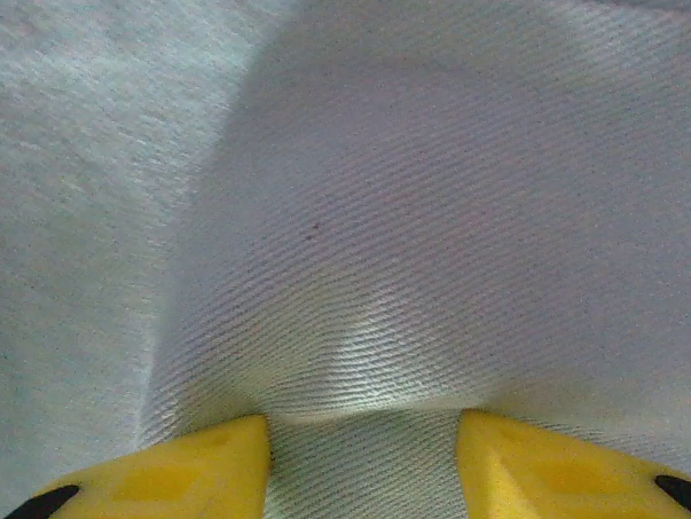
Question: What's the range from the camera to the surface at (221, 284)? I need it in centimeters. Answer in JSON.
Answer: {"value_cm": 8.3}

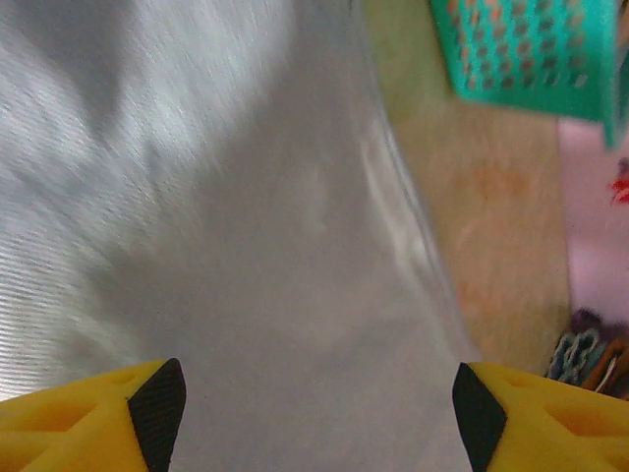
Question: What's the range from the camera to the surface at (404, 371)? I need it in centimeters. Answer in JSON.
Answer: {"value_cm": 29.1}

